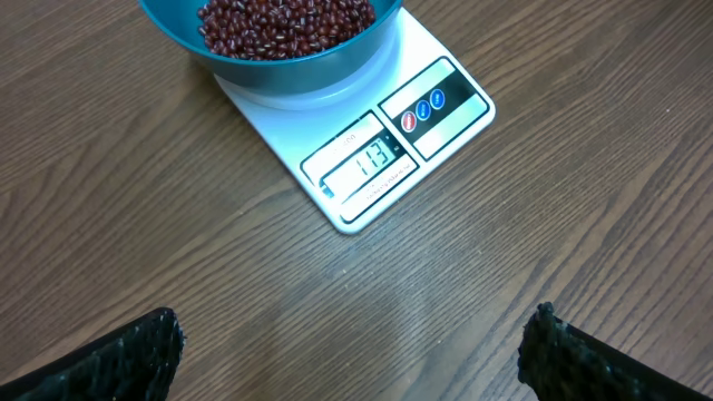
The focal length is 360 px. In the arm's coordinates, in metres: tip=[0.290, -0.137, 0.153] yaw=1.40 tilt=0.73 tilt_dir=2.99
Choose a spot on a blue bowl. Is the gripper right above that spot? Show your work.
Blue bowl: pixel (295, 76)
Going straight down, the gripper lands at: (360, 314)
Offset right in the image ≈ -0.035 m
Offset up in the image ≈ 0.128 m
Image right, in the arm's axes = (cos(yaw), sin(yaw)) = (cos(1.40), sin(1.40)) = (0.170, 0.985)
Image up, in the arm's axes = (-sin(yaw), cos(yaw)) = (-0.985, 0.170)
Move = offset right × image right + offset up × image up = -0.035 × (0.170, 0.985) + 0.128 × (-0.985, 0.170) = (-0.132, -0.013) m
Goal = tip + move = (0.290, -0.137) + (-0.132, -0.013) = (0.158, -0.150) m
Distance to move = √((-0.132)² + (-0.013)²) = 0.133 m
Lined up (within 0.02 m)? 0.133 ≥ 0.02, so no
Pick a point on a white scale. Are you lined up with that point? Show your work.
White scale: pixel (360, 135)
Going straight down, the gripper lands at: (360, 314)
Offset right in the image ≈ 0.000 m
Offset up in the image ≈ 0.124 m
Image right, in the arm's axes = (cos(yaw), sin(yaw)) = (cos(1.40), sin(1.40)) = (0.170, 0.985)
Image up, in the arm's axes = (-sin(yaw), cos(yaw)) = (-0.985, 0.170)
Move = offset right × image right + offset up × image up = 0.000 × (0.170, 0.985) + 0.124 × (-0.985, 0.170) = (-0.122, 0.021) m
Goal = tip + move = (0.290, -0.137) + (-0.122, 0.021) = (0.168, -0.116) m
Distance to move = √((-0.122)² + 0.021²) = 0.124 m
Lined up (within 0.02 m)? 0.124 ≥ 0.02, so no
